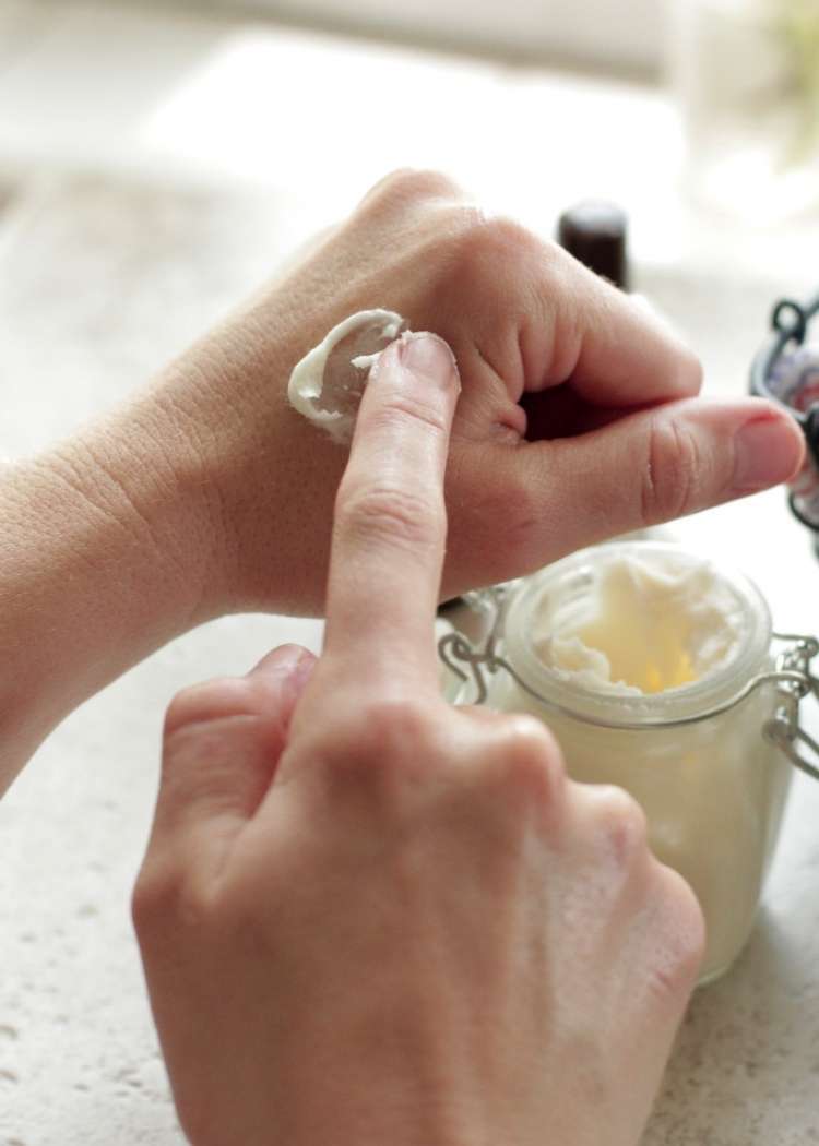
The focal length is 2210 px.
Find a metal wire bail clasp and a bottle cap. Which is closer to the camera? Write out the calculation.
Metal wire bail clasp: pixel (465, 651), depth ≈ 45.6 cm
Bottle cap: pixel (597, 238), depth ≈ 55.0 cm
Compare the depths: 45.6 < 55.0
Answer: metal wire bail clasp
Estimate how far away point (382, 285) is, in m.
0.473
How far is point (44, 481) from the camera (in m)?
0.487
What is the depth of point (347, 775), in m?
0.372
